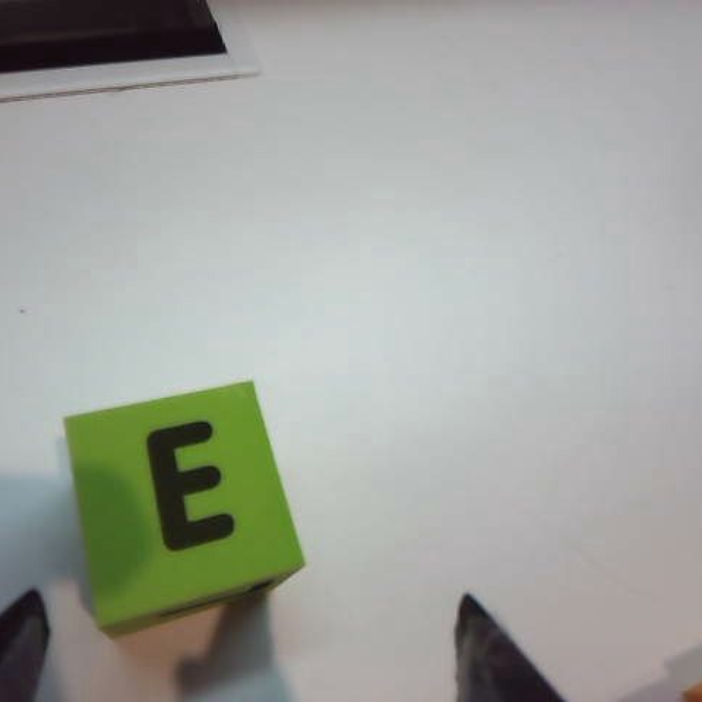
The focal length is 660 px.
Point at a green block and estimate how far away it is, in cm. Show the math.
Pixel: (186, 518)
Opposite edges: (82, 527), (282, 488)
Size in pixels = sqrt((282 - 82)**2 + (527 - 488)**2) = 204 px
Physical size ~ 4.8 cm
Distance from the camera = focal length * physical size / size in pixels = 660 * 4.8 / 204 = 15.5 cm
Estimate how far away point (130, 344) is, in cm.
23.3
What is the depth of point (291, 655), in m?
0.198
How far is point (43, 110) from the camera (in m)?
0.271
